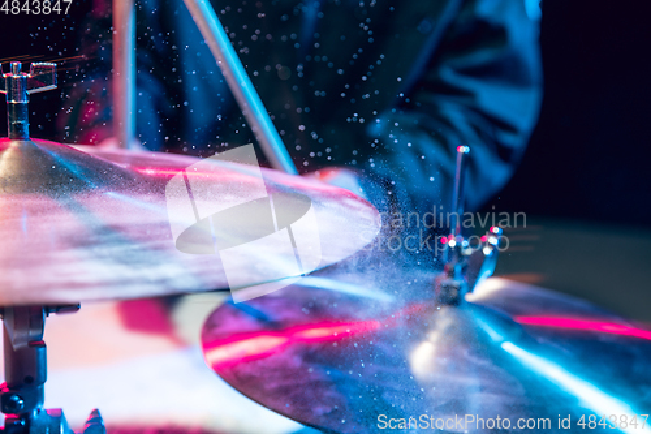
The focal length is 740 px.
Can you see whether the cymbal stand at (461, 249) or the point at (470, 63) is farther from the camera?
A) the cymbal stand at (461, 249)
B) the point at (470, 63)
B
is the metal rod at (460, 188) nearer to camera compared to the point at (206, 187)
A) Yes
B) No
B
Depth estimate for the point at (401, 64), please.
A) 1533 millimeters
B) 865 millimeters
B
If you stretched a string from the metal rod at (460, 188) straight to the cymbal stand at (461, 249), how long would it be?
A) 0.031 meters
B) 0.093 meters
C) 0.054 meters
C
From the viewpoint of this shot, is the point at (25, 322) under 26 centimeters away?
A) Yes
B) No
B
